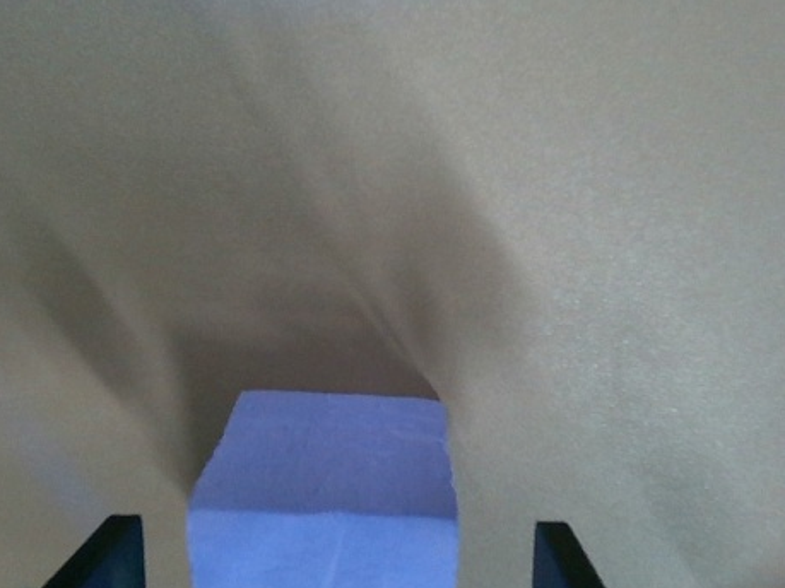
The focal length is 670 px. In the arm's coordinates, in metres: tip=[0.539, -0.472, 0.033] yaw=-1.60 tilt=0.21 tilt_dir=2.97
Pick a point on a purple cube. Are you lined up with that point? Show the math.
Purple cube: pixel (324, 546)
Spot straight below the gripper: (340, 555)
Offset right in the picture ~ -0.001 m
Offset up in the picture ~ 0.017 m
Picture right, in the arm's axes = (cos(yaw), sin(yaw)) = (cos(-1.60), sin(-1.60)) = (-0.029, -1.000)
Picture up, in the arm's axes = (-sin(yaw), cos(yaw)) = (1.000, -0.029)
Move = offset right * picture right + offset up * picture up = -0.001 * (-0.029, -1.000) + 0.017 * (1.000, -0.029) = (0.017, 0.001) m
New position = tip + move = (0.539, -0.472) + (0.017, 0.001) = (0.556, -0.471) m
Distance to move = sqrt(0.017**2 + 0.001**2) = 0.017 m
Lined up (within 0.02 m)? 0.017 < 0.02, so yes
